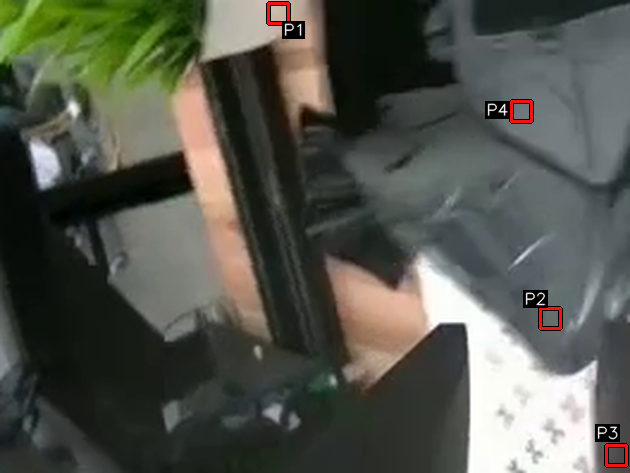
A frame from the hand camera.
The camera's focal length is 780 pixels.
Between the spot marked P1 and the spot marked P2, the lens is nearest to the spot marked P2.
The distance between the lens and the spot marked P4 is 12 cm.
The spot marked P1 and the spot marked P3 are 38 cm apart.
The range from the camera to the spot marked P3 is 9 cm.
